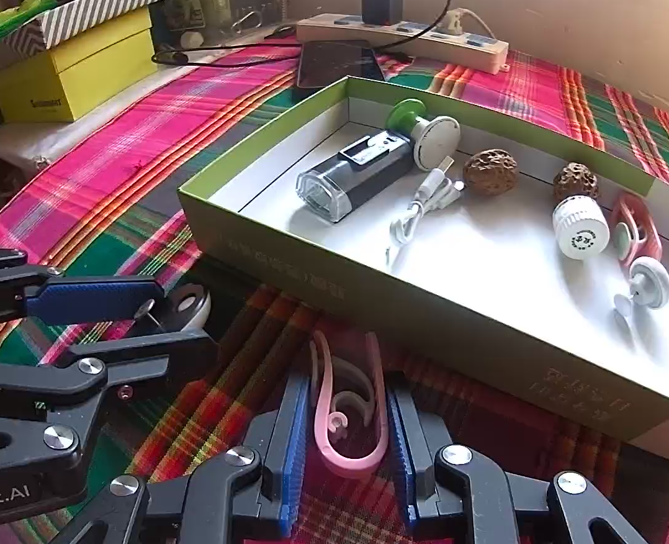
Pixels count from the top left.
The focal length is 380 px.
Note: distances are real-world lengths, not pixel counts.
spatial distance point column 98, row 477 to point column 210, row 178	13 centimetres
farther object (point column 98, row 477 | point column 290, row 146)	Point column 290, row 146
farther of point column 461, row 131 and point column 620, row 321	Point column 461, row 131
viewer distance to point column 486, row 238	17 centimetres
direct distance point column 461, row 131–point column 620, row 321	14 centimetres
depth to point column 500, row 261	16 centimetres
lens-to-point column 210, row 178 distance	16 centimetres
